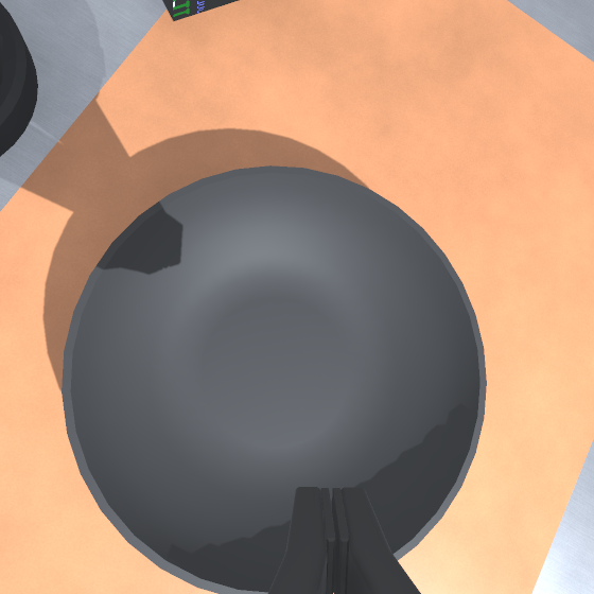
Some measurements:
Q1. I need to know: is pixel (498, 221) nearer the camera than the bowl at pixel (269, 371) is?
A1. no

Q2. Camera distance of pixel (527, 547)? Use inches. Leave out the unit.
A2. 9.7

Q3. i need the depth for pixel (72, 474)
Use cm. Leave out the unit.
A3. 21.1

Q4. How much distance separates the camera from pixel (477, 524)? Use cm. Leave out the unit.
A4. 24.2

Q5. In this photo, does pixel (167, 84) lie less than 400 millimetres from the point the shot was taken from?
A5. yes

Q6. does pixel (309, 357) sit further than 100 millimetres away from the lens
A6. yes

